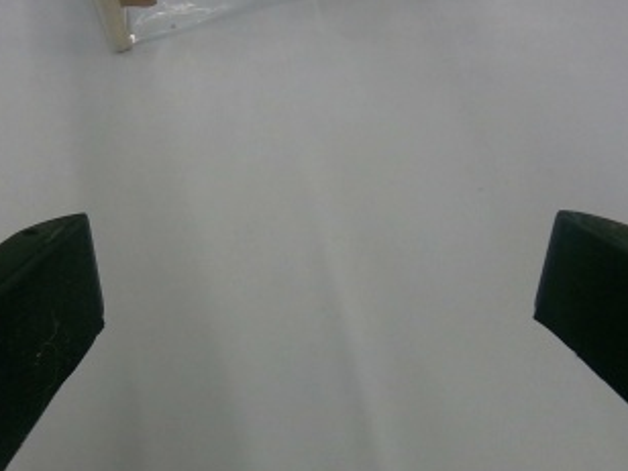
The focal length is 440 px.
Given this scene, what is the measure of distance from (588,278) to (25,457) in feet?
0.735

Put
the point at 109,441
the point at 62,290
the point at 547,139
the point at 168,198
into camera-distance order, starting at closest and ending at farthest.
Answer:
the point at 62,290, the point at 109,441, the point at 168,198, the point at 547,139

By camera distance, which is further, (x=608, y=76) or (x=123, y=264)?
(x=608, y=76)

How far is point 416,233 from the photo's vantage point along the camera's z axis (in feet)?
0.743

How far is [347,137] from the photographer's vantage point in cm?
23.6

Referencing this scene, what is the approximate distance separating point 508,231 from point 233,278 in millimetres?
140

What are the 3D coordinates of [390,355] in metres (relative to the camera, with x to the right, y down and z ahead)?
(0.036, 0.057, 0.211)

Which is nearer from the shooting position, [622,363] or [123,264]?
[622,363]

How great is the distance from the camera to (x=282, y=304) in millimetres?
212

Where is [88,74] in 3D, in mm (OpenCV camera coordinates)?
(-122, -88, 233)

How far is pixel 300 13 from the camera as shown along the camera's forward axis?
25.2 cm

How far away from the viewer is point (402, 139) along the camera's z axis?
238 millimetres

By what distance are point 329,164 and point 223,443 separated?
0.143 m

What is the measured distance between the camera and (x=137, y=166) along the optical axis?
0.223m

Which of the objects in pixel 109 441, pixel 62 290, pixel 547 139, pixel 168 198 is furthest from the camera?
pixel 547 139

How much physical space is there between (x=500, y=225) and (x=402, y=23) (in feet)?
0.413

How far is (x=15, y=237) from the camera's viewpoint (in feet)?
0.246

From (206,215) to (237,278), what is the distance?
36 mm

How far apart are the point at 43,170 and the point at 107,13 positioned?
8.5cm

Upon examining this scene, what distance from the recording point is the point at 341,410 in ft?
0.667

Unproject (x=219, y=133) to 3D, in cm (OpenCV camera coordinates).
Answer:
(-5.0, -5.4, 23.1)

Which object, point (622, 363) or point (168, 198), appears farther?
point (168, 198)

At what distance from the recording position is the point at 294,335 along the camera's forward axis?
20.9 cm
